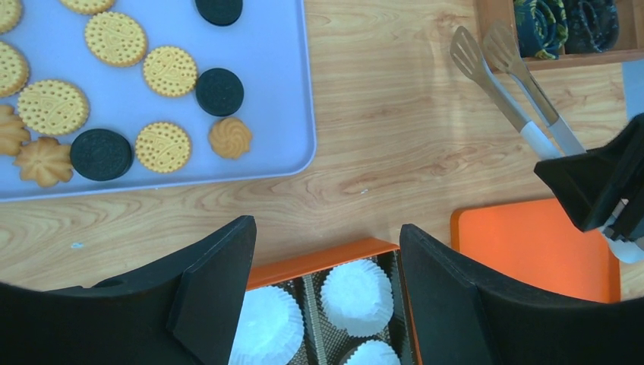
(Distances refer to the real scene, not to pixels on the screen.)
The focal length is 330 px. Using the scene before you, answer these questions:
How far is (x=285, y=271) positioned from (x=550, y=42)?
44.9cm

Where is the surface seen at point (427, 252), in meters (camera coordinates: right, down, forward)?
(0.033, 0.022, 0.107)

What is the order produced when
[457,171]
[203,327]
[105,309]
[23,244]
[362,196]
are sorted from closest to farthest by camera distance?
1. [105,309]
2. [203,327]
3. [23,244]
4. [362,196]
5. [457,171]

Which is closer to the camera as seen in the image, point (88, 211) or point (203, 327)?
point (203, 327)

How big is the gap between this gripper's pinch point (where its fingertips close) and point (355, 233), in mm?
243

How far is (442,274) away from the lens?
93 millimetres

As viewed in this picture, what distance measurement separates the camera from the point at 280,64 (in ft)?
1.162

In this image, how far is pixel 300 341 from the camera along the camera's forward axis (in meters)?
0.342

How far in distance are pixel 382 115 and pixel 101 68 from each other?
0.964 ft

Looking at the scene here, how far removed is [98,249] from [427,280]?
0.312 metres

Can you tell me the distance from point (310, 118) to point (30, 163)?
253mm

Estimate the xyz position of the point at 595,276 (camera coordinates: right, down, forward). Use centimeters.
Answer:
(44.1, 14.9, 53.3)

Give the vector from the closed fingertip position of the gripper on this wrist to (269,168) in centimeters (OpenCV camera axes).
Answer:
(-6.2, -3.7, 20.2)

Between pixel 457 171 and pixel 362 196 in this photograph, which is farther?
pixel 457 171

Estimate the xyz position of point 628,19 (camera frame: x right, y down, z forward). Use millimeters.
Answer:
(464, -257, 502)

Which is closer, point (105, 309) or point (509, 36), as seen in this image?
point (105, 309)

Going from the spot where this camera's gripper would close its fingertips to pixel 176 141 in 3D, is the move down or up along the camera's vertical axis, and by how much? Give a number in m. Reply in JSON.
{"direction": "up", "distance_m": 0.061}

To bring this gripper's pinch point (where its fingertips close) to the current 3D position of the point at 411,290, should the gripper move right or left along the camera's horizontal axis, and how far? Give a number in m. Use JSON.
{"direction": "right", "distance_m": 0.033}

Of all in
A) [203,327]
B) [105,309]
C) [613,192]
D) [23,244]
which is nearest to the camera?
[105,309]

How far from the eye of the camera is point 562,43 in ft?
1.402

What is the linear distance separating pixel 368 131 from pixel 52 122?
12.11 inches

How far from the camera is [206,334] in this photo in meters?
0.094

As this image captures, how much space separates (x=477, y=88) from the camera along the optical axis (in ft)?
1.476

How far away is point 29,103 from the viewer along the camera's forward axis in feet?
0.895

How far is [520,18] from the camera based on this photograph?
1.339 feet

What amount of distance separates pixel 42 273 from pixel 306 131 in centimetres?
27.7

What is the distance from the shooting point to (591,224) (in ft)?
0.827
